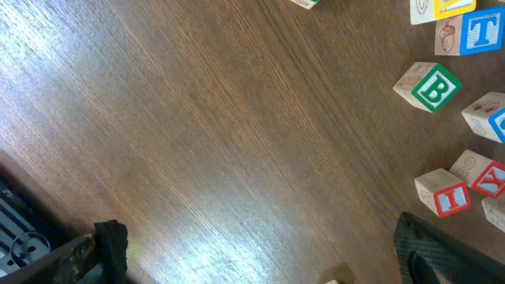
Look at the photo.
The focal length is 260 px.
Would you say the block at column 443, row 192 is left or right of the gripper? Tell me briefly.
=> Confirmed: right.
Forward distance along the gripper's axis, fingertips to the block at column 443, row 192? Tell me briefly.
=> Approximately 0.124 m.
